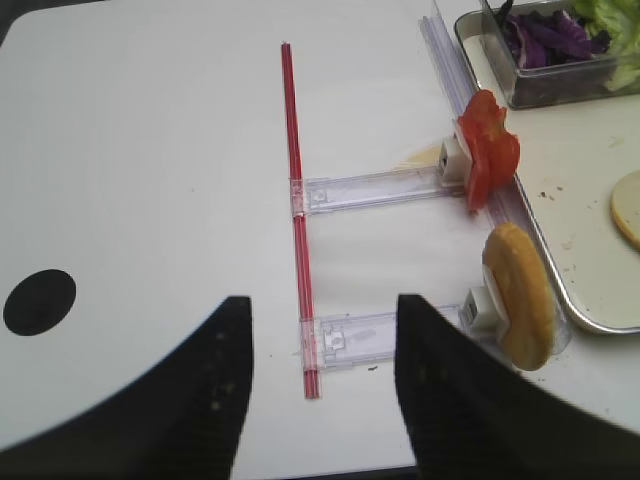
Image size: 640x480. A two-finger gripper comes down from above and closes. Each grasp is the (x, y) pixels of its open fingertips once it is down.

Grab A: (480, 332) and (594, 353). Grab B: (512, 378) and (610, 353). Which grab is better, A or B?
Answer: A

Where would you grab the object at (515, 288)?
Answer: [[459, 255], [544, 235]]

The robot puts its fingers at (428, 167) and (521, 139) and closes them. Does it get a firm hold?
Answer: Yes

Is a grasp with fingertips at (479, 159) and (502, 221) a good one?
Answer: No

